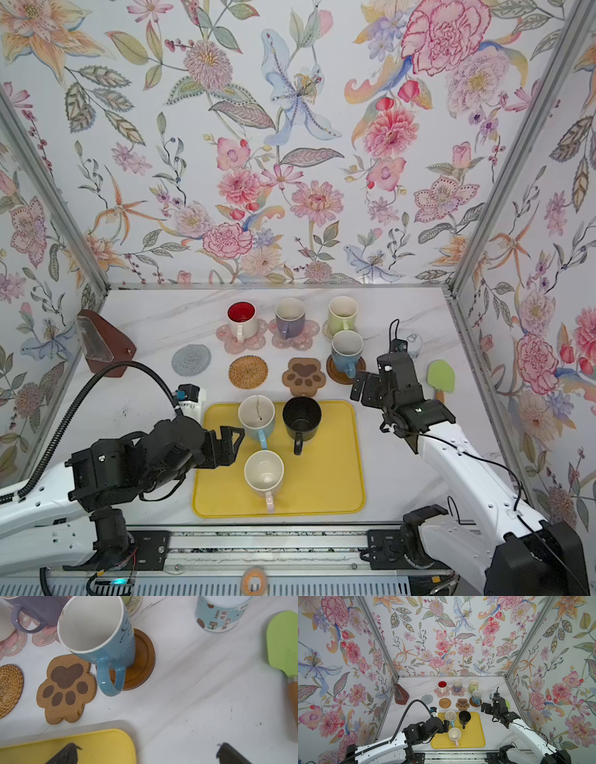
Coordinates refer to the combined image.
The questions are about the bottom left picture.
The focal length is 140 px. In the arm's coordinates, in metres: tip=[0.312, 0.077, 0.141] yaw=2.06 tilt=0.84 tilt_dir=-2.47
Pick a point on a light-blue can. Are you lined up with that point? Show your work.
Light-blue can: at (226, 598)
Going straight down, the gripper lands at: (162, 737)
Error right in the picture ~ 0.100 m
Error up in the picture ~ 0.165 m
Picture right, in the arm's axes = (cos(yaw), sin(yaw)) = (cos(2.06), sin(2.06)) = (-0.470, 0.883)
Picture up, in the arm's axes = (-sin(yaw), cos(yaw)) = (-0.883, -0.470)
Move = error right * picture right + error up * picture up = 0.100 * (-0.470, 0.883) + 0.165 * (-0.883, -0.470) = (-0.193, 0.011) m
Target = tip + move = (0.312, 0.077) + (-0.193, 0.011) = (0.119, 0.088) m
Length of the move = sqrt((-0.193)**2 + 0.011**2) = 0.193 m
Lined up (within 0.02 m)? 0.193 >= 0.02, so no
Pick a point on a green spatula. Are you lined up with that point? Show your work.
Green spatula: at (295, 645)
Going straight down, the gripper lands at: (162, 737)
Error right in the picture ~ 0.203 m
Error up in the picture ~ 0.116 m
Picture right, in the arm's axes = (cos(yaw), sin(yaw)) = (cos(2.06), sin(2.06)) = (-0.470, 0.883)
Picture up, in the arm's axes = (-sin(yaw), cos(yaw)) = (-0.883, -0.470)
Move = error right * picture right + error up * picture up = 0.203 * (-0.470, 0.883) + 0.116 * (-0.883, -0.470) = (-0.198, 0.125) m
Target = tip + move = (0.312, 0.077) + (-0.198, 0.125) = (0.114, 0.202) m
Length of the move = sqrt((-0.198)**2 + 0.125**2) = 0.234 m
Lined up (within 0.02 m)? 0.234 >= 0.02, so no
